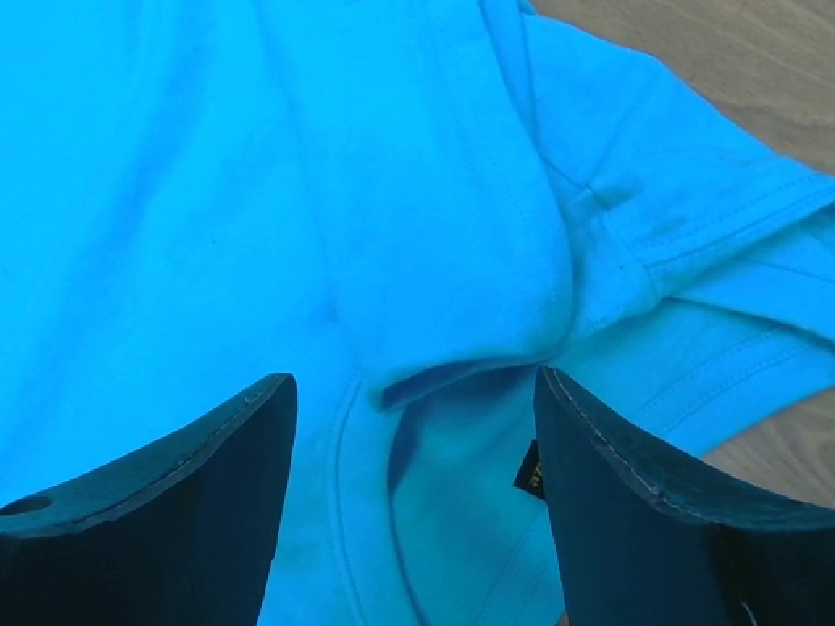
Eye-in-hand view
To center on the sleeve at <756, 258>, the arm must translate right.
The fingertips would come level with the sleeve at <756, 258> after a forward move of 5.3 cm.
